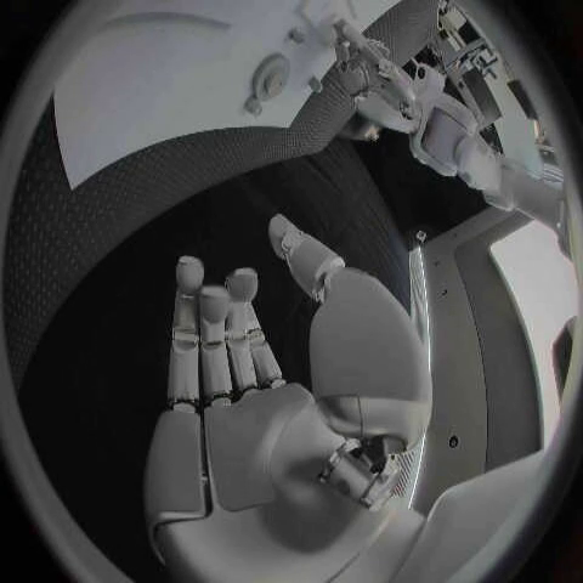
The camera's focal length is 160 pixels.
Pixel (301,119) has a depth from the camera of 320 mm.
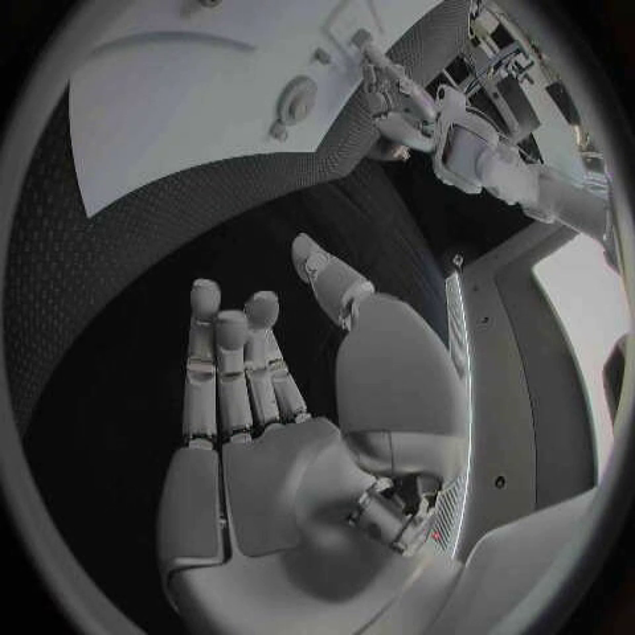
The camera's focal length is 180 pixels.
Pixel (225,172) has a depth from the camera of 197 mm.
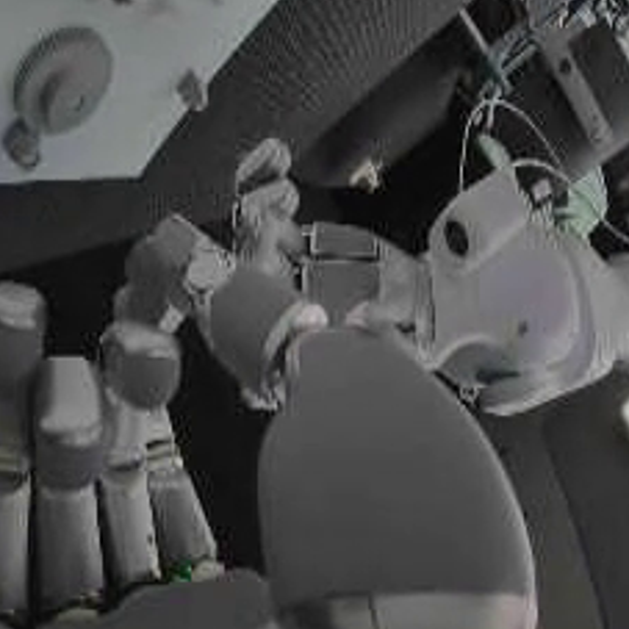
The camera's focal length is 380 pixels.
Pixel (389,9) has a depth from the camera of 416 mm.
